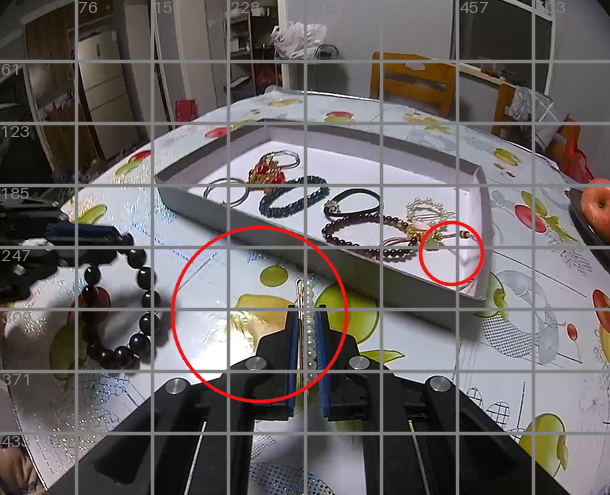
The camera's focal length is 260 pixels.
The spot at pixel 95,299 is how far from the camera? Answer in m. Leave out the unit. 0.150
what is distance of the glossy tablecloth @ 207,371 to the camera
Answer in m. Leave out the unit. 0.128
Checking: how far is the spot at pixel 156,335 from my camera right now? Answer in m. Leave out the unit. 0.143
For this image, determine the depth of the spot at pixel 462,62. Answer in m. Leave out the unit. 0.834
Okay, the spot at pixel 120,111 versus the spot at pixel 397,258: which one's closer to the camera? spot at pixel 397,258
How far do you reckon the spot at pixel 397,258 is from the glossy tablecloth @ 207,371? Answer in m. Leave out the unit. 0.151
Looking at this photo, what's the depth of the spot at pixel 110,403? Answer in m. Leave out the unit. 0.104
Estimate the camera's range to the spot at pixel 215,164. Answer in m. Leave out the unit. 0.293
